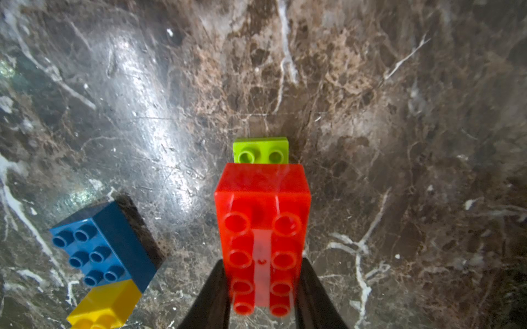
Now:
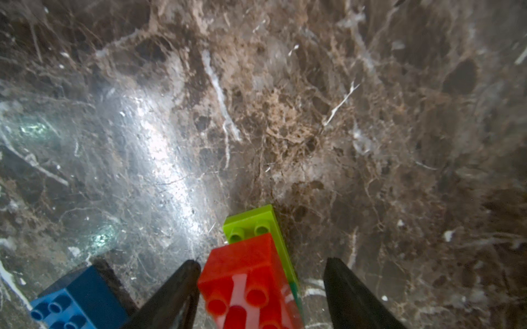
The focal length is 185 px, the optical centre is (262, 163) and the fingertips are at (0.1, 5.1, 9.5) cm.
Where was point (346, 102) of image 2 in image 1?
[413, 56]
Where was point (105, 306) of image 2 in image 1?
[127, 242]
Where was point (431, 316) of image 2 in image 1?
[433, 275]
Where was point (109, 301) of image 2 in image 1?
[129, 239]
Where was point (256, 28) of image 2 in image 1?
out of view
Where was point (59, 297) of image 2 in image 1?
[84, 226]
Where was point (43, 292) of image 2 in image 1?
[59, 224]
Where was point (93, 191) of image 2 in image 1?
[124, 120]
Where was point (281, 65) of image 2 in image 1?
[357, 2]
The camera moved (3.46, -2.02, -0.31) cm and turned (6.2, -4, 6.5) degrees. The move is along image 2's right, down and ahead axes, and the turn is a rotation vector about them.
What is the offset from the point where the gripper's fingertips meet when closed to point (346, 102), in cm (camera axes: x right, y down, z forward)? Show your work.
Match in image 1: (413, 56)
Lens distortion: small
Without the rotation = (413, 56) rotated by (-6.2, 4, -6.5) degrees = (413, 59)
Disparity in x = 413 - 346 = 67 px
Pixels from centre = 413 - 262 = 151 px
Depth = (focal length · move right - pixels from centre · move ahead) / disparity = (185 · 3.46 - 151 · (-0.31)) / 67 = (640.1 - (-46.81)) / 67 = 686.91 / 67 = 10.3 cm
Right of the camera ≈ 4.7 cm
Down from the camera ≈ -3.2 cm
Offset = (right, down, depth) - fingertips = (4.7, -3.2, 10.3) - (0.1, 5.1, 9.5) = (4.6, -8.3, 0.8) cm
Between the fingers? no
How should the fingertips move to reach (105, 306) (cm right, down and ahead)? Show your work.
Match in image 1: (127, 242)
Lens distortion: small
Without the rotation = (127, 242) rotated by (-6.2, 4, -6.5) degrees = (150, 277)
Disparity in x = 150 - 105 = 45 px
Pixels from centre = 150 - 262 = -112 px
Depth = (focal length · move right - pixels from centre · move ahead) / disparity = (185 · 3.46 - (-112) · (-0.31)) / 45 = (640.1 - 34.72) / 45 = 605.38 / 45 = 13.5 cm
Right of the camera ≈ -11.5 cm
Down from the camera ≈ 9.8 cm
Offset = (right, down, depth) - fingertips = (-11.5, 9.8, 13.5) - (0.1, 5.1, 9.5) = (-11.6, 4.7, 4.0) cm
Between the fingers? no
